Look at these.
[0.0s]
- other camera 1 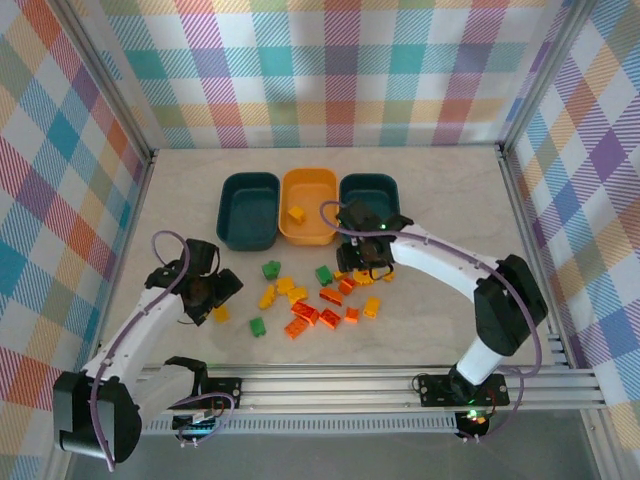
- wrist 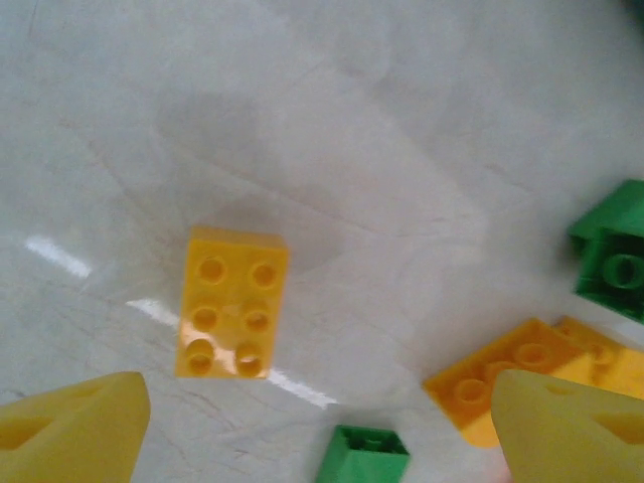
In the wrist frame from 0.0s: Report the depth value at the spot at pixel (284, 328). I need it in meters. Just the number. 0.156
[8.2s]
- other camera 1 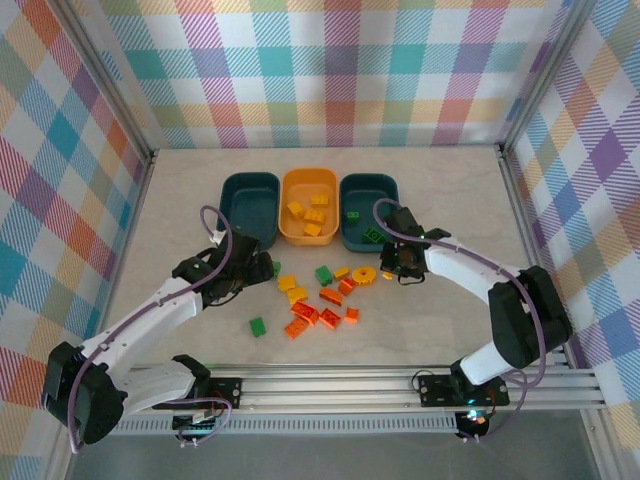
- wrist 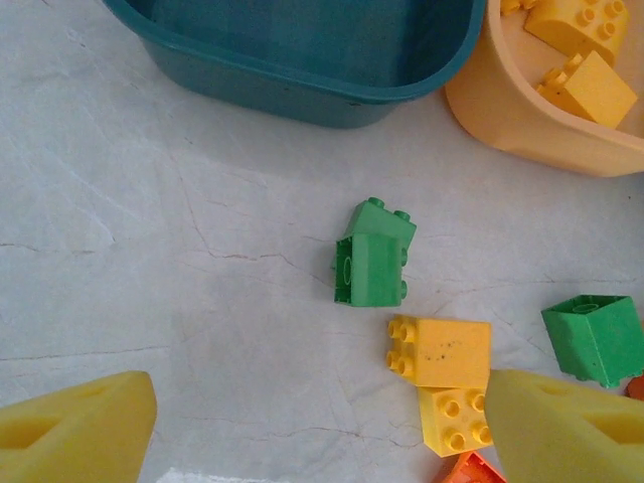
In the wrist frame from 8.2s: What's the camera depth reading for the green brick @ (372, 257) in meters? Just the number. 0.171
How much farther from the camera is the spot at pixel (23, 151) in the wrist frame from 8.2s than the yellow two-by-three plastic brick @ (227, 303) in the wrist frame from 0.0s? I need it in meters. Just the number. 0.064
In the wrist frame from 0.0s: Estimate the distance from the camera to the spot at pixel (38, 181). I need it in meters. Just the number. 0.122
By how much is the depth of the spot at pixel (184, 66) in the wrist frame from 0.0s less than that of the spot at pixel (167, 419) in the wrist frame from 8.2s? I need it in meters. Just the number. 0.067
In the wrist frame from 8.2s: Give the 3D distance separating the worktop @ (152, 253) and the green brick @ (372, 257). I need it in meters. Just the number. 0.109
